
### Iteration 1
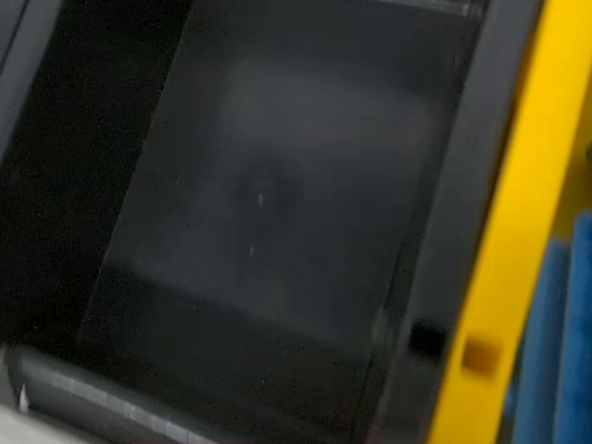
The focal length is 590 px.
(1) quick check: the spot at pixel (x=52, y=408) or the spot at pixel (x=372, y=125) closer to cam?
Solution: spot at pixel (x=52, y=408)
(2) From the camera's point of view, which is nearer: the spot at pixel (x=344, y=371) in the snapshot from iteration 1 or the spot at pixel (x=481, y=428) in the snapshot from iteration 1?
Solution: spot at pixel (x=481, y=428) in the snapshot from iteration 1
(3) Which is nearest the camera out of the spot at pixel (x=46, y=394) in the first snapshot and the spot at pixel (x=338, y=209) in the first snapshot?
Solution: spot at pixel (x=46, y=394) in the first snapshot

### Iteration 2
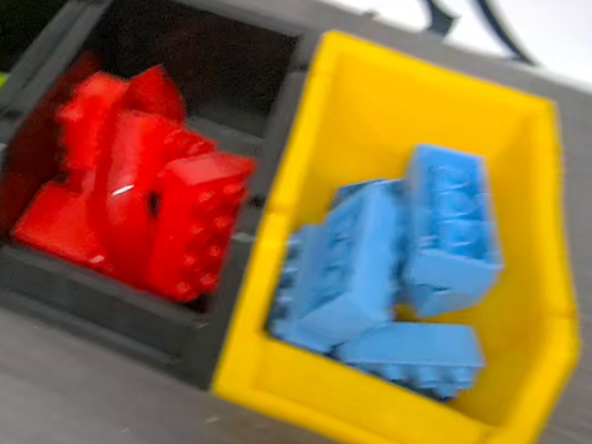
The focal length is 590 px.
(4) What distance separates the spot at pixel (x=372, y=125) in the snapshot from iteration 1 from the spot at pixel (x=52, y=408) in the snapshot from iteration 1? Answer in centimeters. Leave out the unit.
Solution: 13.5
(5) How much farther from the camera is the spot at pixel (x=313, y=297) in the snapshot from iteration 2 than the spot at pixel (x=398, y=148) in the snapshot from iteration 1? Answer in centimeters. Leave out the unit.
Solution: 4.6
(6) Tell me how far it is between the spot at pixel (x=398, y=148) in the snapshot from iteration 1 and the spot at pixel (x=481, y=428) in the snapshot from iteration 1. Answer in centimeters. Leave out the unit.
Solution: 11.0
